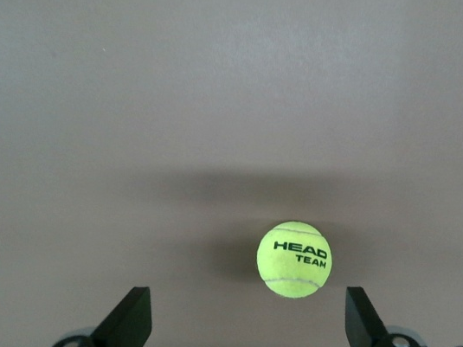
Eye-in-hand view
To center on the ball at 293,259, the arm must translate right.
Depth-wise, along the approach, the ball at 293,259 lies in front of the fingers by 10.8 centimetres.
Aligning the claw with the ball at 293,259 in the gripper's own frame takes 2.9 centimetres right and 2.3 centimetres down.
